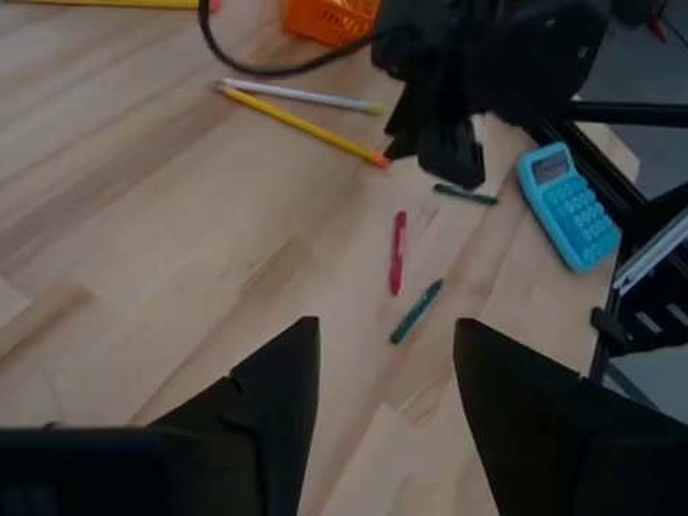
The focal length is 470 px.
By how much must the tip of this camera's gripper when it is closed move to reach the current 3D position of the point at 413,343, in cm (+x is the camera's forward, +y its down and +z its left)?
(29.8, 5.5, -4.9)

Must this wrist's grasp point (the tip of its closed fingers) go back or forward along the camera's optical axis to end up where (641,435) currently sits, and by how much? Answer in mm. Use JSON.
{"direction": "back", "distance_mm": 53}

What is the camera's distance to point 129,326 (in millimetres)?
308

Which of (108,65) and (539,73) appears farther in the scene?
(108,65)

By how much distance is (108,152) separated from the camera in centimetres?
34.6

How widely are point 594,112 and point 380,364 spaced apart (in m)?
0.428

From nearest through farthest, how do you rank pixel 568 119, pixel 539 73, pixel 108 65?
pixel 539 73
pixel 108 65
pixel 568 119

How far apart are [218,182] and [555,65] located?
25.6cm

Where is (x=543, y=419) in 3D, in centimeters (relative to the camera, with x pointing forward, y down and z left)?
(6.6, 2.3, -2.9)

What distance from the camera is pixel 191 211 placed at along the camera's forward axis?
0.358m

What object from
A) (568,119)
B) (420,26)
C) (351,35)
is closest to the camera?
(420,26)

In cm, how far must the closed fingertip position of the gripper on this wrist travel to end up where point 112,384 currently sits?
24.6

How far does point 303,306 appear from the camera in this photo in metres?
0.372

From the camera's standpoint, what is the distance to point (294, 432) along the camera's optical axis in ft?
0.263

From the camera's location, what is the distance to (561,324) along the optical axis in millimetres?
508

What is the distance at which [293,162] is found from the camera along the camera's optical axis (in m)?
0.421

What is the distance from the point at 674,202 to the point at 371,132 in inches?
16.39

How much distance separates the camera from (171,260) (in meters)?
0.337

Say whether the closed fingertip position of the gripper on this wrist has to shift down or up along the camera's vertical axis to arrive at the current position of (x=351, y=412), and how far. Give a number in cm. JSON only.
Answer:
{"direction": "down", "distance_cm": 9.9}

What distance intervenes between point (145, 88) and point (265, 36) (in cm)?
14.6

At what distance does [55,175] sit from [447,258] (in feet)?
1.118

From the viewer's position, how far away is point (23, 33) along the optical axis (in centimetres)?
35.0

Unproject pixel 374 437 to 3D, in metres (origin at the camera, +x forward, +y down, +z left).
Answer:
(0.358, 0.140, -0.024)

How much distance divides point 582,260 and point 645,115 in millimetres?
186

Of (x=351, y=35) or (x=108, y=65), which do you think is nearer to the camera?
(x=108, y=65)

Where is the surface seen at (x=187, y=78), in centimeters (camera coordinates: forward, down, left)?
(40.3, -15.5, 13.6)

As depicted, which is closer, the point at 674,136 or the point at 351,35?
the point at 351,35
